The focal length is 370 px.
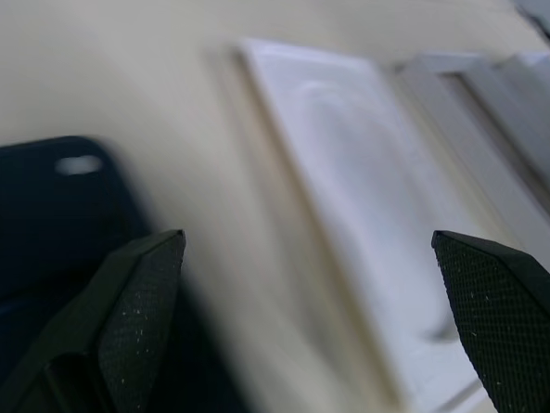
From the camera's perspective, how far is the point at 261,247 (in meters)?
0.14

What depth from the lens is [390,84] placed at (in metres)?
0.25

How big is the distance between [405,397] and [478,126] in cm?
22.3

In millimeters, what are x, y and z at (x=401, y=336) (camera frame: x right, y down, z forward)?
(51, 52, 146)

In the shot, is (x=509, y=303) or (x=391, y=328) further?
(x=391, y=328)

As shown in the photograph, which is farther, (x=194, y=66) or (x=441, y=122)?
(x=441, y=122)

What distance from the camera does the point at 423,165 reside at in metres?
0.22

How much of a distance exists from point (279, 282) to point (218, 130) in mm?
71

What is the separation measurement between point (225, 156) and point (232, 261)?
0.05 m

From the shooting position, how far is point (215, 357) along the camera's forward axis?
108 millimetres

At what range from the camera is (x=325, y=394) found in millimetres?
121

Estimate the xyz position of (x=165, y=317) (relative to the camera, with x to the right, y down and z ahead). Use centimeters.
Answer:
(-2.6, 2.7, 8.8)

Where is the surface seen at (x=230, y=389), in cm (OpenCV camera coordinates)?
(-1.3, 5.3, 10.5)

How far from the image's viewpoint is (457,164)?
237 mm

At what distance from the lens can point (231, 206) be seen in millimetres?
143

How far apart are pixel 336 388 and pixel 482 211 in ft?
0.52

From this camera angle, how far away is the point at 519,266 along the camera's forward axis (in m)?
0.07

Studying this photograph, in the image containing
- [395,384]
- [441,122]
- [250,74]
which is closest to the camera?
[395,384]

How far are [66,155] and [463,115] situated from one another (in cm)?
26.7

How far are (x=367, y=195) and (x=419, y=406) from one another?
93 millimetres

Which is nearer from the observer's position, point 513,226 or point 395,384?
point 395,384

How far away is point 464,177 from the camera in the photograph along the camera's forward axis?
0.765 ft

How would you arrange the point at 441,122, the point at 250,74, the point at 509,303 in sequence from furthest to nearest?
the point at 441,122
the point at 250,74
the point at 509,303
